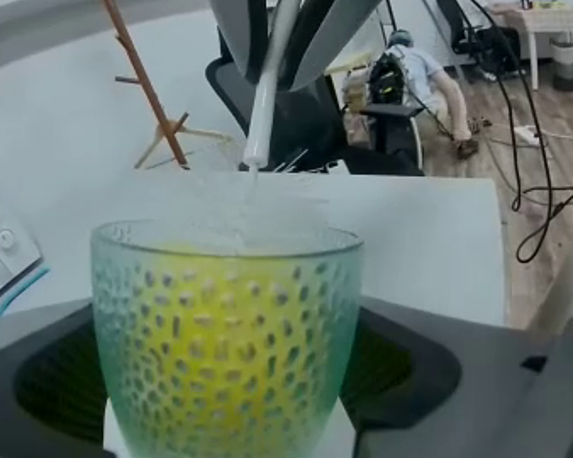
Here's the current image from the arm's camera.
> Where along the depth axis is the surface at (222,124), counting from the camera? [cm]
127.2
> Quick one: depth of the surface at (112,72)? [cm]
73.4
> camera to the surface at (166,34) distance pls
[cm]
88.4
